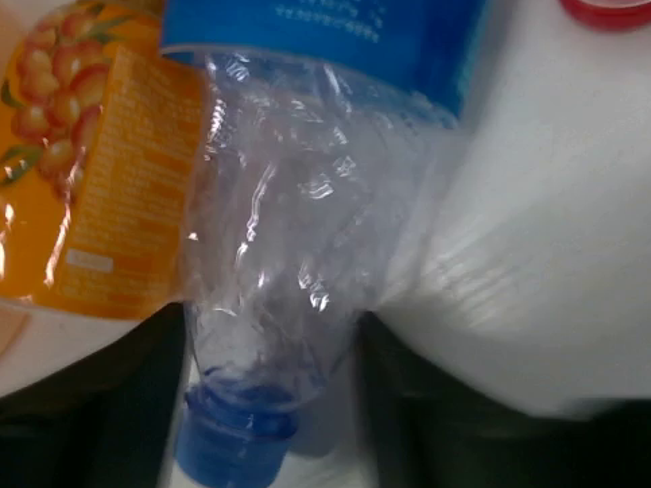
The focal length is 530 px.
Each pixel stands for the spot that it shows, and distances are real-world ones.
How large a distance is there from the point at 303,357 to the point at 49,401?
75mm

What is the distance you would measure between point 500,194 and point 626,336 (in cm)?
4.6

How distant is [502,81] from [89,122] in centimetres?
11.0

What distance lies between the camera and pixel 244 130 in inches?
5.73

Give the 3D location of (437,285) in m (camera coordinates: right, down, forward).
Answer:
(0.031, 0.011, 0.149)

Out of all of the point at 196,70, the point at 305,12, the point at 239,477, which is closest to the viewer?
the point at 305,12

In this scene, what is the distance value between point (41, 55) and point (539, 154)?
5.28 inches

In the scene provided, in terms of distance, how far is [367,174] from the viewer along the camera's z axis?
14.5 centimetres

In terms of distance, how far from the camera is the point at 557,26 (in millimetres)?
143

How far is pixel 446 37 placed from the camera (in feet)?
0.380

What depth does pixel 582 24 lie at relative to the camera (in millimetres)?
140

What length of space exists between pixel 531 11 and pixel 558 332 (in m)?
0.085

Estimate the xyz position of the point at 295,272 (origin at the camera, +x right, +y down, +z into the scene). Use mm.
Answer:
(-8, 8, 144)

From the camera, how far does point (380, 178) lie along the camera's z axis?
14.6 centimetres

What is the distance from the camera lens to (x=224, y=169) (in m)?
0.148

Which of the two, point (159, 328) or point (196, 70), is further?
point (196, 70)

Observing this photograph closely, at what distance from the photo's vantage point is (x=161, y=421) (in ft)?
0.325

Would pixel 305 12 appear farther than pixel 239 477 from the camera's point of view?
No

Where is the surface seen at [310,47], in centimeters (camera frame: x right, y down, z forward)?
(-0.3, -4.0, 11.0)

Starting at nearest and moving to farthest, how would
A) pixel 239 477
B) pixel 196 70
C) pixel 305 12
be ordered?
pixel 305 12 → pixel 239 477 → pixel 196 70

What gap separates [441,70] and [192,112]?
7.4 cm

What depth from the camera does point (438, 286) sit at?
149 mm
